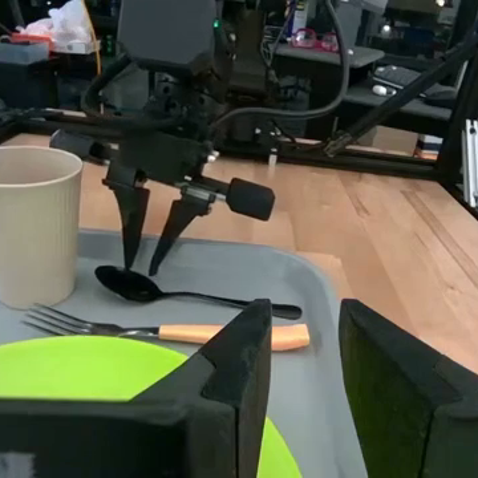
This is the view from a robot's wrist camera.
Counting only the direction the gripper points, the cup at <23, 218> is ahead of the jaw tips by 17 cm.
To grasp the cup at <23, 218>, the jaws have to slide left.
